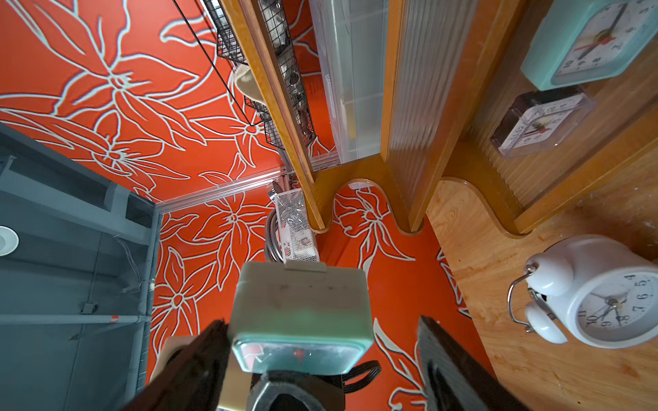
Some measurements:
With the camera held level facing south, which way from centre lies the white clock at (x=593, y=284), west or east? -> west
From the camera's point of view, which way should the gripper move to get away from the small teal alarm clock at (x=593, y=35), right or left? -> left
